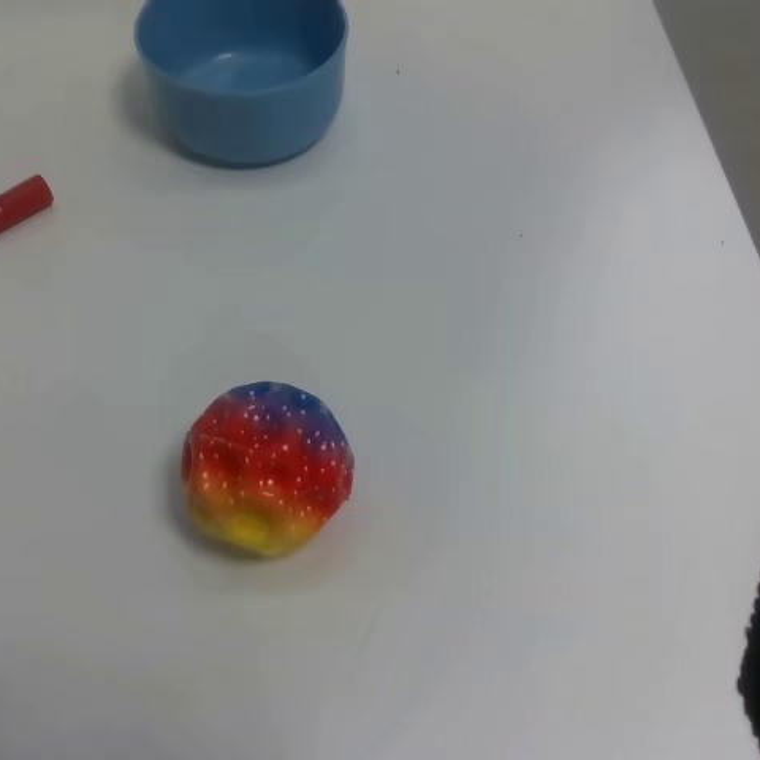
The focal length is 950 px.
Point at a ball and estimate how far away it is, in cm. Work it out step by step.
Position in the image: (266, 467)
Edges: (202, 530), (326, 406)
Apparent size = √((326 - 202)² + (530 - 406)²) = 175 px
Real size ≈ 6.8 cm
Distance = focal length × real size / apparent size = 950 × 6.8 / 175 = 36.9 cm
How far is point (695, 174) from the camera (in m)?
0.525
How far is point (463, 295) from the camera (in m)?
0.474
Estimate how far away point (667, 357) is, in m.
0.452
